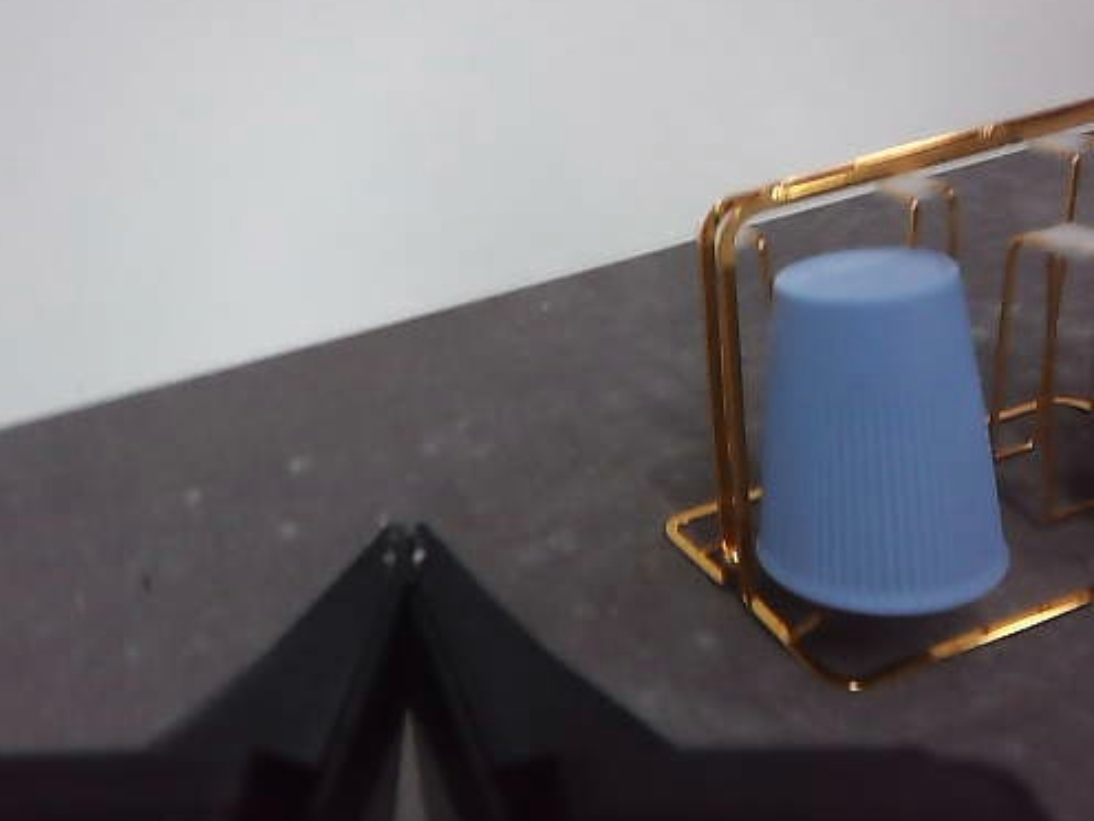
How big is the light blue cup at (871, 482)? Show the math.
True size: about 12.4 cm
Endpoints: (834, 251), (892, 613)
Size in the image = sqrt((892 - 834)^2 + (613 - 251)^2) = 367 px
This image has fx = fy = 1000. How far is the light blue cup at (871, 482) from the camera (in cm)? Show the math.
Depth = focal length * true size / size in the image = 1000 * 12.4 / 367 = 33.8 cm
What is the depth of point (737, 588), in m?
0.428
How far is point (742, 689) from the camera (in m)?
0.377
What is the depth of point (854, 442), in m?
0.328
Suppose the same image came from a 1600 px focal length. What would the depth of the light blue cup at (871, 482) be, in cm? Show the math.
Depth = focal length * true size / size in the image = 1600 * 12.4 / 367 = 54.1 cm
